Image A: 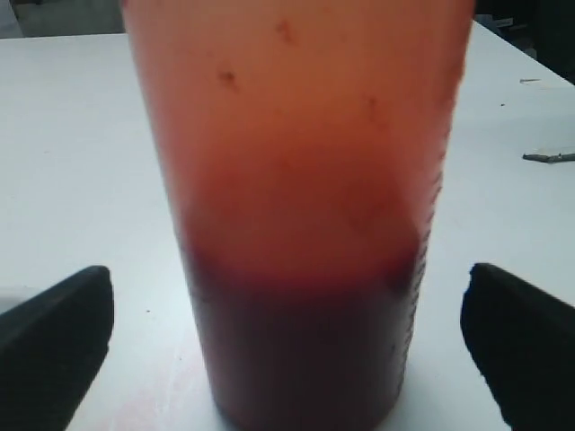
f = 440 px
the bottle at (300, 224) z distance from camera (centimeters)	8.2
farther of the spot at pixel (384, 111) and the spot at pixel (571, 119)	spot at pixel (571, 119)
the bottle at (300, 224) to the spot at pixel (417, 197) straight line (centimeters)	2.7
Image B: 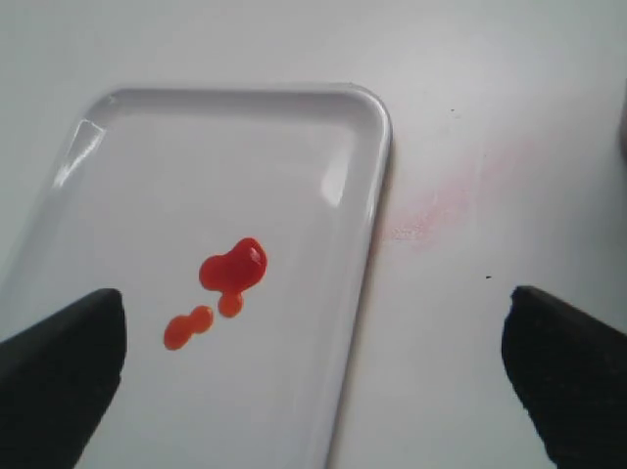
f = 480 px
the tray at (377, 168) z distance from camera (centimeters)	22.1
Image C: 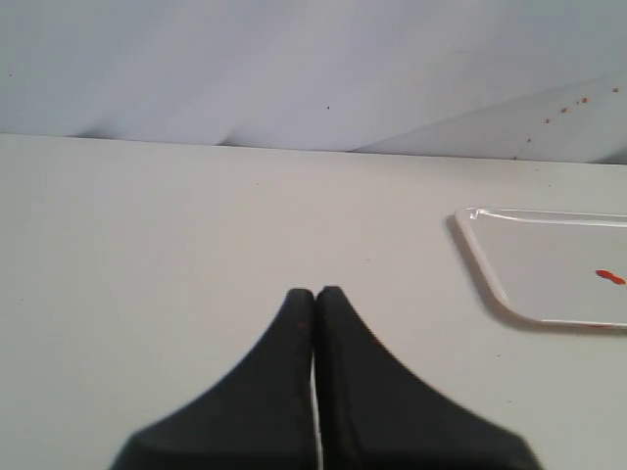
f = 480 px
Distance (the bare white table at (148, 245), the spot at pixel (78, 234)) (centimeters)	7.6
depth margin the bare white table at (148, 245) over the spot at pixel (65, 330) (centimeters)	10.1
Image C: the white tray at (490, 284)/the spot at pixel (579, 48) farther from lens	spot at pixel (579, 48)
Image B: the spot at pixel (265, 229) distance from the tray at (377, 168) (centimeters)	6.1
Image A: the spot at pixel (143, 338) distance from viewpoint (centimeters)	17.2
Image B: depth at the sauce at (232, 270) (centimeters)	22.9
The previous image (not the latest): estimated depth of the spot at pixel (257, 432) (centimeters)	19.7
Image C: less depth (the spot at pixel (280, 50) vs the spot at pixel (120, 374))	spot at pixel (120, 374)
